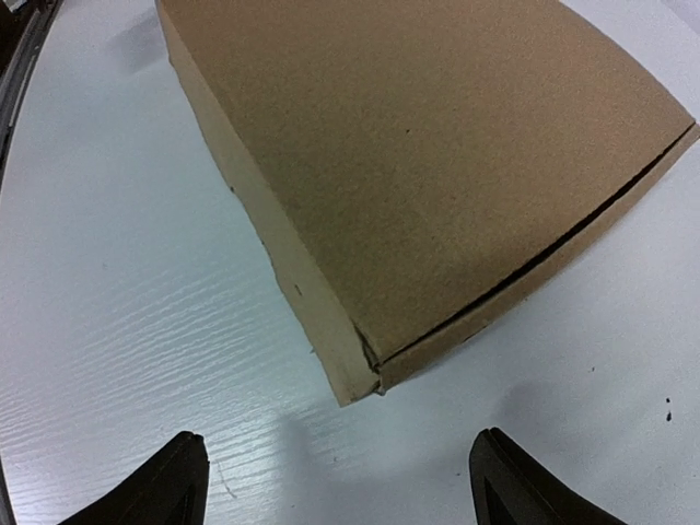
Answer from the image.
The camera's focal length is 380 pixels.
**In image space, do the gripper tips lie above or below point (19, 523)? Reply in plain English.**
The gripper tips appear above point (19, 523) in the 2D image.

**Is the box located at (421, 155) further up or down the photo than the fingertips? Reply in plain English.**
The box located at (421, 155) is further up in the photo.

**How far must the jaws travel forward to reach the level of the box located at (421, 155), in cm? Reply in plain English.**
Counting only the direction the gripper points, the box located at (421, 155) is ahead of the jaw tips by 4.9 centimeters.

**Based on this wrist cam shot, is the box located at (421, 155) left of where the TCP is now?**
No.

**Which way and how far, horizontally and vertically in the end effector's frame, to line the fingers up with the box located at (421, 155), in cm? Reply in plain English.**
The in-plane displacement from the gripper axis to the box located at (421, 155) amounts to 2.5 centimeters to the right and 6.9 centimeters up.

